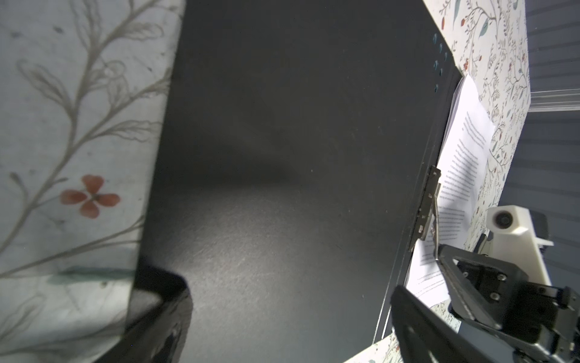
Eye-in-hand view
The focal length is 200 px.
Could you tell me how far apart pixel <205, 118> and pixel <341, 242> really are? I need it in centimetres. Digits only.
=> 12.5
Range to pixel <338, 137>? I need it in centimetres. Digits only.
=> 13.4
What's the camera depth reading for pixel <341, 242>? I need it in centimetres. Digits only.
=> 15.8
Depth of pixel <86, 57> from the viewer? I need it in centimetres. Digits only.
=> 6.5
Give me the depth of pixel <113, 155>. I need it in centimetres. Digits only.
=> 7.3
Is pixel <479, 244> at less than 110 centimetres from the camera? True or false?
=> true
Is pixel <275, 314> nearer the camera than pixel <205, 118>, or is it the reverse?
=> pixel <205, 118>
